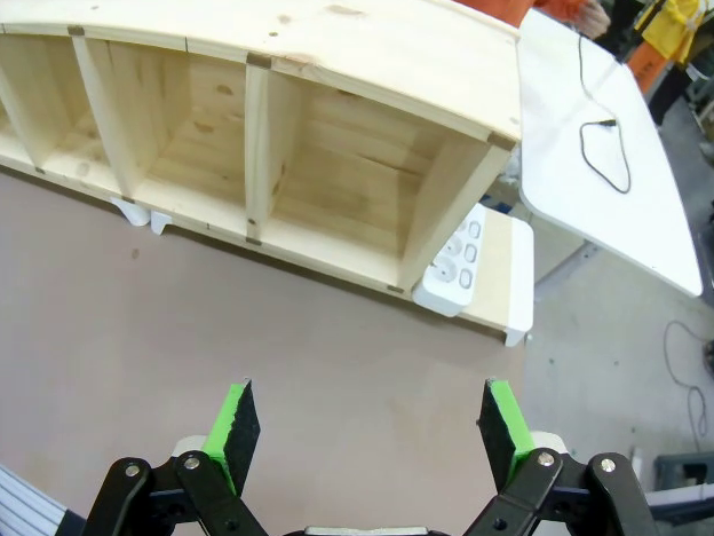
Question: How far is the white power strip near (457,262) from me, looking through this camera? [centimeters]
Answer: 53.0 centimeters.

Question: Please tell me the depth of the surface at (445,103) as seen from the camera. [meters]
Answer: 0.282 meters.

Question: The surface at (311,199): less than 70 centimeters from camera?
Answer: Yes.

